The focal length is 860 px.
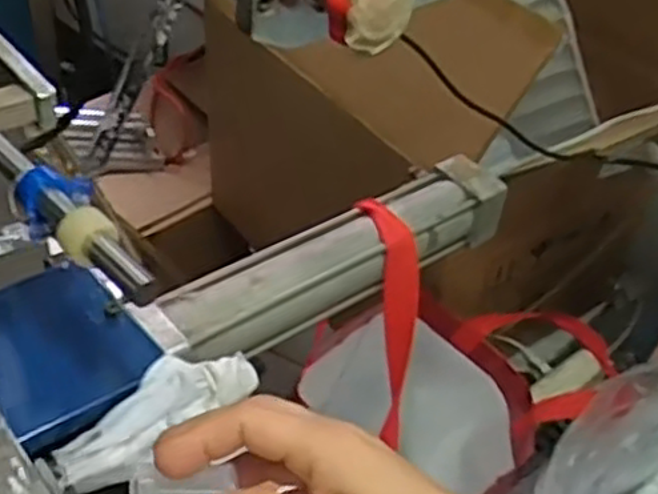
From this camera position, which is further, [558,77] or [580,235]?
[558,77]

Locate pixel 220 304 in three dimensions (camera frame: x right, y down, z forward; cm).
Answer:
(-6.4, 3.4, 50.6)

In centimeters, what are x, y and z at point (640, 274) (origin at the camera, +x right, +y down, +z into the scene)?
(41.1, 3.7, 114.5)

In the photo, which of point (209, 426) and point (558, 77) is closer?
point (209, 426)

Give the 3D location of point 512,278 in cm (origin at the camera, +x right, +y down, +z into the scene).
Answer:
(19.2, 3.4, 90.8)

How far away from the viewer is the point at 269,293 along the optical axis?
517mm

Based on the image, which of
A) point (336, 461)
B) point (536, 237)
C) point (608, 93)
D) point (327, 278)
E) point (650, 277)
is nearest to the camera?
point (336, 461)

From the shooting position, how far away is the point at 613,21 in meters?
0.977

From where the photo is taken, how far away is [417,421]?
906mm

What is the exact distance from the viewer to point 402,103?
82.3cm

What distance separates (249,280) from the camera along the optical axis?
0.523m

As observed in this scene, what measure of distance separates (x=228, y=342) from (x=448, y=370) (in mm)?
431

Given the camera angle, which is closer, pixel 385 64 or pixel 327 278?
pixel 327 278

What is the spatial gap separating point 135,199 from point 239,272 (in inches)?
30.63

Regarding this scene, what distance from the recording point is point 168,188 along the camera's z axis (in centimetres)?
128.4

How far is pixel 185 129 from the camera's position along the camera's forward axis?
1.365 metres

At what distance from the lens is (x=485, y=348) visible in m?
0.852

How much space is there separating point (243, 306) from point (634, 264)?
779mm

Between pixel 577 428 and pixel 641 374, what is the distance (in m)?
0.120

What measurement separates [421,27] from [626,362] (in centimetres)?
53.6

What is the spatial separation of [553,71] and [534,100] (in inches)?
1.81

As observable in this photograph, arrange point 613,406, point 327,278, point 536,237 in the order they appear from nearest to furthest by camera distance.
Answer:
point 327,278, point 613,406, point 536,237

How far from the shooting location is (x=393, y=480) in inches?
11.70
